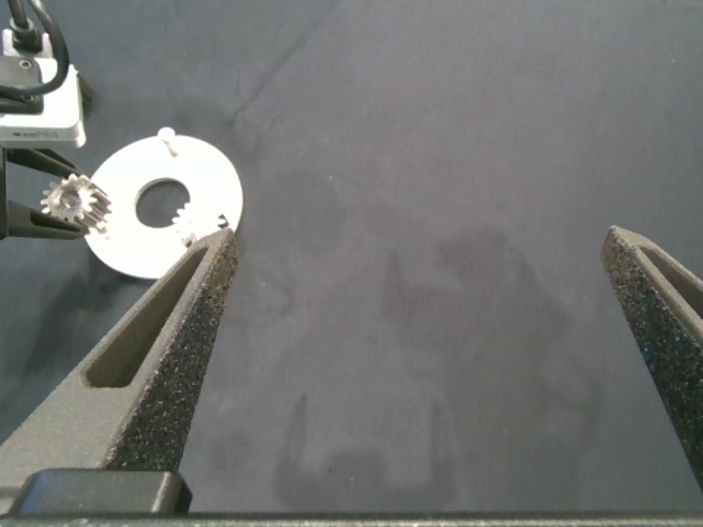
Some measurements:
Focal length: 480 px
Question: Looking at the gear at (73, 202), how wide is it, in inches? Leave out the unit.
Answer: 1.8

Question: What distance is the white disc from the camera at, in inches? Leave out the unit.
Answer: 15.7

Question: For the log: distance between the gear at (73, 202) and the white disc at (139, 249), in inches? Leave out the unit.
Answer: 2.4

